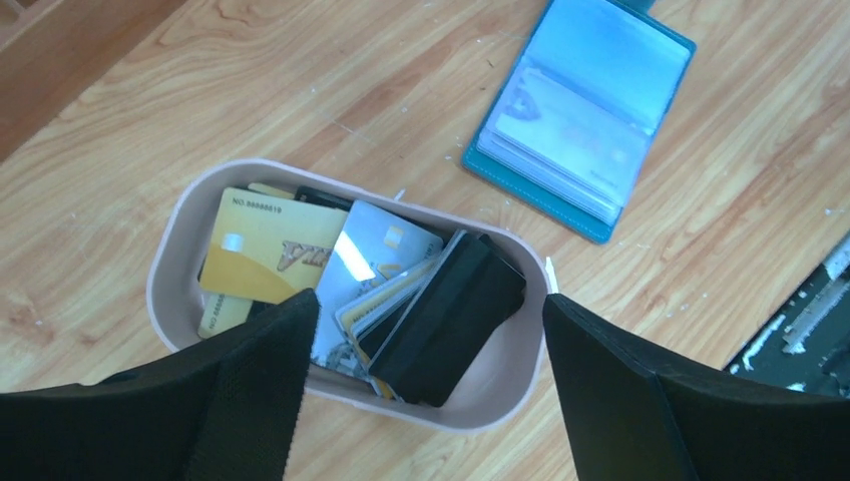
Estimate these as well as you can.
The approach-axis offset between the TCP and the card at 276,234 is 6.4 cm.
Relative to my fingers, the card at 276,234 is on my left.
